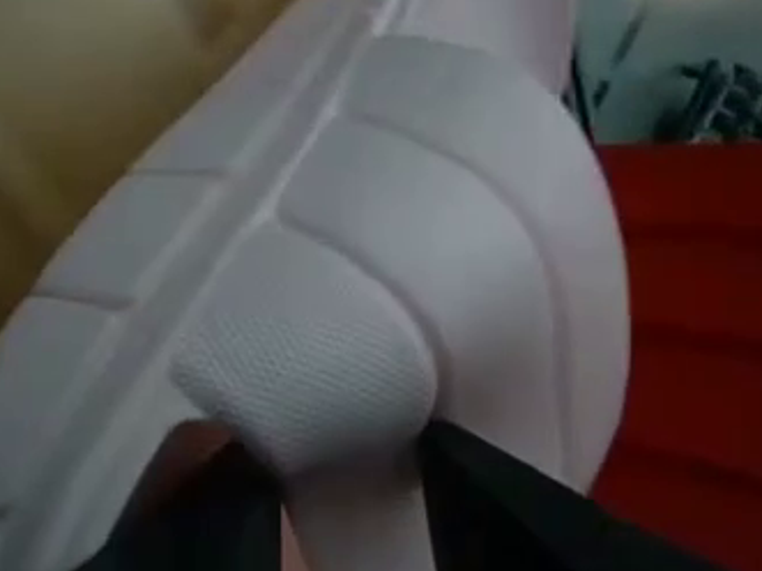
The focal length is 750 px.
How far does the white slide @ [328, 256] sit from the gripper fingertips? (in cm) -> 3.3
